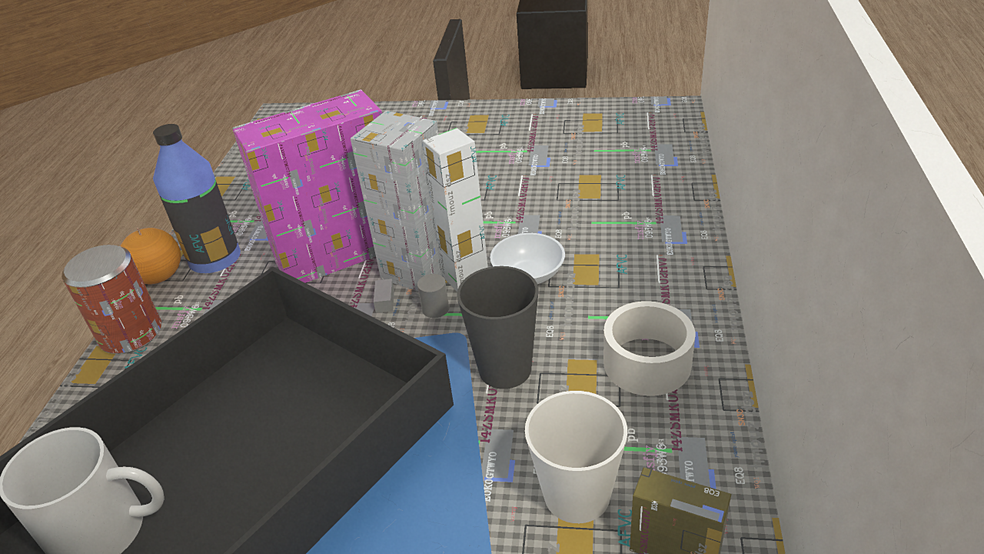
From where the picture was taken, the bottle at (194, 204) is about 96.8 centimetres away.
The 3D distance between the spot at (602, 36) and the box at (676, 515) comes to 302.2 centimetres.
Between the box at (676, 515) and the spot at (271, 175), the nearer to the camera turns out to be the box at (676, 515).
